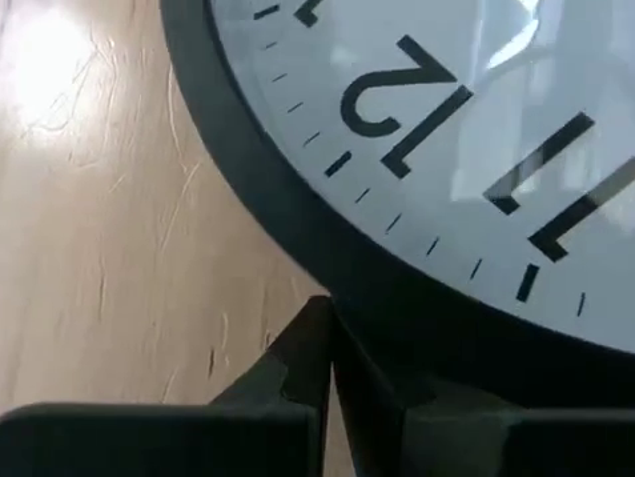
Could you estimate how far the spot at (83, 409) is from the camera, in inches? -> 1.3 inches.
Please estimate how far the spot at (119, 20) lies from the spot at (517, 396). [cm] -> 14.0 centimeters.
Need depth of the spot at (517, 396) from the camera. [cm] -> 7.6 centimeters.
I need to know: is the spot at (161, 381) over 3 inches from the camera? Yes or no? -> Yes.
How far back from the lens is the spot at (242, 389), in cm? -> 6.1 centimeters.
